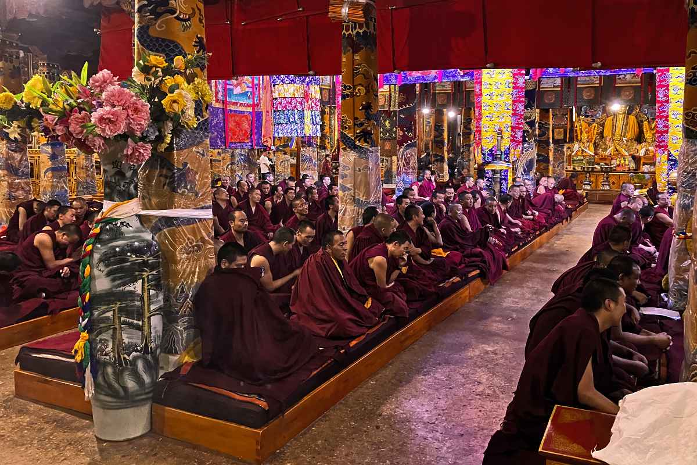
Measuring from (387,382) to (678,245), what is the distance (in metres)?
2.99

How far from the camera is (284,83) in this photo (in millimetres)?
17656

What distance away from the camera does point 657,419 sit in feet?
7.09

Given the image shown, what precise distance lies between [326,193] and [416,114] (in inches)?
292

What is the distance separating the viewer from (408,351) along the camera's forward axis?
17.2 ft

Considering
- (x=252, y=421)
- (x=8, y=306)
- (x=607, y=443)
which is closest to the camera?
(x=607, y=443)

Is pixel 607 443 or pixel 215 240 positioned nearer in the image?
pixel 607 443

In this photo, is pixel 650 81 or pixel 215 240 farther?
pixel 650 81

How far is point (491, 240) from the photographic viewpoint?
8.48m

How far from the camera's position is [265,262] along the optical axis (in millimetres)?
5273

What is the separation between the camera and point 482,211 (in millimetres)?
9359

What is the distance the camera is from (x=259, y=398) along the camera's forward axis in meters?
3.50

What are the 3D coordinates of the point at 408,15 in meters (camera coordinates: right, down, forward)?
(0.72, -2.61, 7.21)

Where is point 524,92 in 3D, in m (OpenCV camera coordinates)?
(4.70, -3.75, 16.05)

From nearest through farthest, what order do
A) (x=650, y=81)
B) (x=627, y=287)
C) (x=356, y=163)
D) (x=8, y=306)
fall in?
(x=627, y=287)
(x=8, y=306)
(x=356, y=163)
(x=650, y=81)

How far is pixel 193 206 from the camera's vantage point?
4.06 m

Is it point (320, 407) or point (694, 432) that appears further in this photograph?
point (320, 407)

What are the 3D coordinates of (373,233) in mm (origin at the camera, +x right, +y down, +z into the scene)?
(264, 16, 6410)

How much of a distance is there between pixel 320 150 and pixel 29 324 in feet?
47.1

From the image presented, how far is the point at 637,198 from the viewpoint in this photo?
927cm

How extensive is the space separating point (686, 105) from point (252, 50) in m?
5.55

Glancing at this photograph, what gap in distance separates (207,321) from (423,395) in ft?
5.34

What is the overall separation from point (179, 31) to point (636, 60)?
15.3ft
